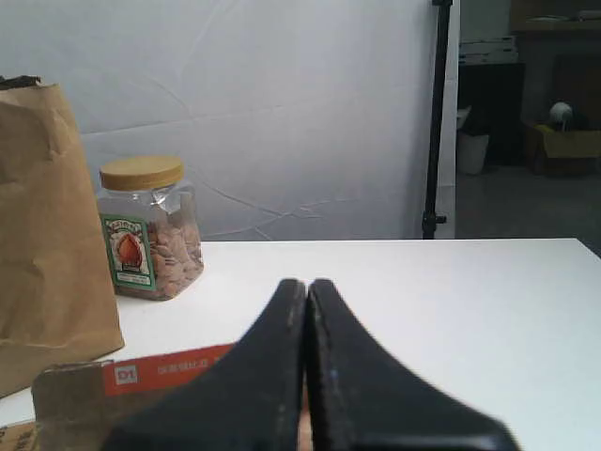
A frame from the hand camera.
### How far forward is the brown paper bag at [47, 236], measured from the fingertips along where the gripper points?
Roughly 25.0 centimetres.

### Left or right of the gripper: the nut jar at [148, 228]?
Left.

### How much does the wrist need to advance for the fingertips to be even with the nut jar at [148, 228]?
Roughly 38.1 centimetres.

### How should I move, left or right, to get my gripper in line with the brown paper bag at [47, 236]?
Left.

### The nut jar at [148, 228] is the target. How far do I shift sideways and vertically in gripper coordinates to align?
Left 16.6 centimetres; down 13.2 centimetres.

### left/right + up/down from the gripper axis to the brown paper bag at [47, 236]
Left 20.4 centimetres; down 8.2 centimetres.

